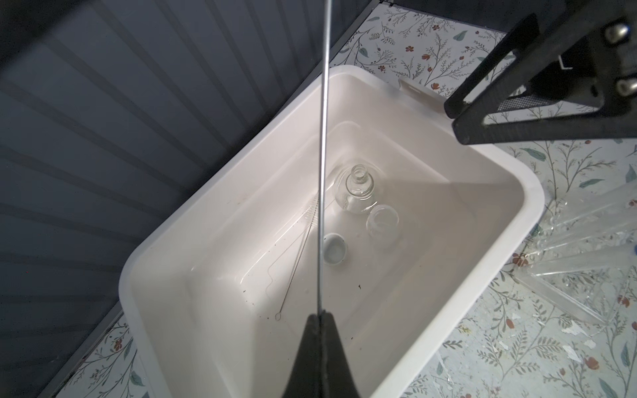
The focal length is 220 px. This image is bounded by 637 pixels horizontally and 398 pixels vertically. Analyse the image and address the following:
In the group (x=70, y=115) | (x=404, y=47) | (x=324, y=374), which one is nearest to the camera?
(x=324, y=374)

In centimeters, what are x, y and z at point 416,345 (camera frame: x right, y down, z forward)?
(6.6, 9.3, 15.2)

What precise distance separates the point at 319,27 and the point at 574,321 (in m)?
0.617

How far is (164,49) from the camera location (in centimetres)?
29.4

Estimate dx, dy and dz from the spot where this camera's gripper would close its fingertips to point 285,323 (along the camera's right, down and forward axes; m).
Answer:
(-0.049, 0.122, 0.238)

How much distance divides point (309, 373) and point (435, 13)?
2.413ft

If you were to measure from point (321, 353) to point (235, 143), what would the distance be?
0.457 meters

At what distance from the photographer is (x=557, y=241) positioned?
298mm

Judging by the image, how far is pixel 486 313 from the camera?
0.289 m

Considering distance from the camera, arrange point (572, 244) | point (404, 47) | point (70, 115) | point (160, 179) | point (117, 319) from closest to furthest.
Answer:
1. point (70, 115)
2. point (572, 244)
3. point (160, 179)
4. point (117, 319)
5. point (404, 47)

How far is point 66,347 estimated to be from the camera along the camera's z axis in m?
0.393

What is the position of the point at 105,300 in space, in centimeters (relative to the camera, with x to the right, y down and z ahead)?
(-39.1, 17.2, 40.7)

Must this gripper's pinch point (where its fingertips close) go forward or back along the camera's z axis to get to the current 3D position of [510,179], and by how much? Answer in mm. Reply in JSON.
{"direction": "forward", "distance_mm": 86}

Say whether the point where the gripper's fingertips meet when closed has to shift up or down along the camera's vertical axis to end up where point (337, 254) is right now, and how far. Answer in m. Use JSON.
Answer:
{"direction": "down", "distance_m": 0.022}

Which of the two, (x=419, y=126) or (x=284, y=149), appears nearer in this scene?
(x=419, y=126)

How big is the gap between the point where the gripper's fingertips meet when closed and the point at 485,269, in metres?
0.135

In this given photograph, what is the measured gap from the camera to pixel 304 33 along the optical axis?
0.461m

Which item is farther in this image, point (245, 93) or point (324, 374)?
point (245, 93)

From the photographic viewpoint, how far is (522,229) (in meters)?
0.162

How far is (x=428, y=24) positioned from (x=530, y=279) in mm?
490

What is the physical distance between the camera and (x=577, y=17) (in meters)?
0.091

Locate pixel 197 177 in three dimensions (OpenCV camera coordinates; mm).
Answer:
(-236, -40, 434)

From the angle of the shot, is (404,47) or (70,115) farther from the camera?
(404,47)

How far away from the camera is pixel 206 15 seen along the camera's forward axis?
12.28 inches

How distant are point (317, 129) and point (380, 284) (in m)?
0.222

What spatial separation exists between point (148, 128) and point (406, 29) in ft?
1.752

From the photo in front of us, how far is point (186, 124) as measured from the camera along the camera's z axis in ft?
1.202
